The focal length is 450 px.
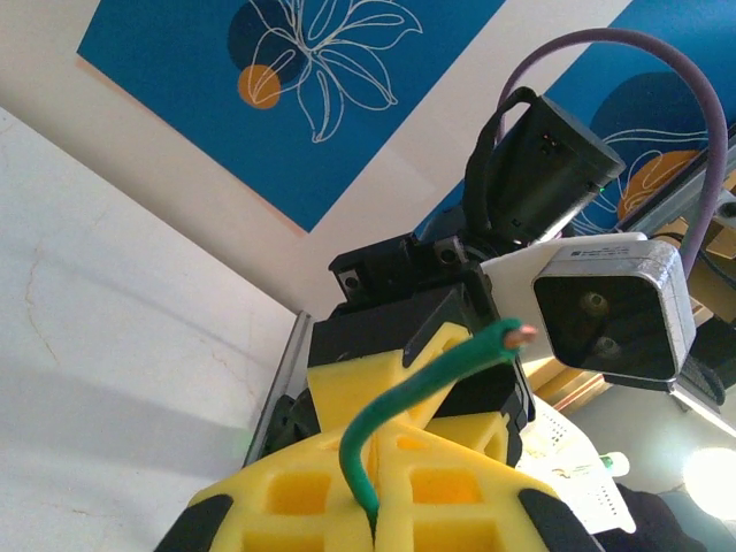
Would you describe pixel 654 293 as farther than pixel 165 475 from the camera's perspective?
No

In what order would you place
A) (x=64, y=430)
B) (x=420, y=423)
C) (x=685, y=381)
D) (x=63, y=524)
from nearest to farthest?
(x=420, y=423), (x=63, y=524), (x=64, y=430), (x=685, y=381)

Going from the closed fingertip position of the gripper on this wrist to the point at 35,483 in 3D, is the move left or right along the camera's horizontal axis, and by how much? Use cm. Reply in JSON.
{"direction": "left", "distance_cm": 27.0}

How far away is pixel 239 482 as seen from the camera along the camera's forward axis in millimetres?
67

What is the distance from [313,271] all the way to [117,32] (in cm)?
44.3

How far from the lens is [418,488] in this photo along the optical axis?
0.236 feet

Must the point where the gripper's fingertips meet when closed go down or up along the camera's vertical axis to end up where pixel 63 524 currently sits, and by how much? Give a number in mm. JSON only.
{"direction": "down", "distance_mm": 163}

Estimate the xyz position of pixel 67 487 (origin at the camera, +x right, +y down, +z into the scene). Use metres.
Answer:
(-0.252, 0.177, 0.373)

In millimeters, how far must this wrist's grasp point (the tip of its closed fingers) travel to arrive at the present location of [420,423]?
43

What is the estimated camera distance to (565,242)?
184mm

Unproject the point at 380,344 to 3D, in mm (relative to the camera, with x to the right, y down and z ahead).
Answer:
(4, 21, 140)

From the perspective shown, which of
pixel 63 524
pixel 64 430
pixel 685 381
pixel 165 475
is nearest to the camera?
pixel 63 524

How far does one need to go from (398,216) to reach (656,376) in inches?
22.82

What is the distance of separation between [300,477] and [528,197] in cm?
19.1

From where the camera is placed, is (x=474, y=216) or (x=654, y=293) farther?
(x=474, y=216)

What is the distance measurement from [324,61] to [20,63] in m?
0.44

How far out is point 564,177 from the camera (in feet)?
0.71

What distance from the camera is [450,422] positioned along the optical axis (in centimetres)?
17.3

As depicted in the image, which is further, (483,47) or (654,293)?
(483,47)

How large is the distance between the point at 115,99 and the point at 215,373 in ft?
1.42

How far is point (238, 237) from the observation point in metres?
0.75

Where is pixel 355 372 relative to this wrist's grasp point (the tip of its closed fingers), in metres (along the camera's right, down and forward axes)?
(-0.005, -0.006, 0.042)

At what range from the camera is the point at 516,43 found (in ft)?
1.97

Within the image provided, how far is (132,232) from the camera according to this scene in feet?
2.12

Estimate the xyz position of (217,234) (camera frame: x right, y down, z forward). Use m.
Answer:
(-0.249, -0.068, 0.747)

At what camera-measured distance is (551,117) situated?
0.687ft

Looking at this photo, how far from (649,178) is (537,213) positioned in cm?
56.9
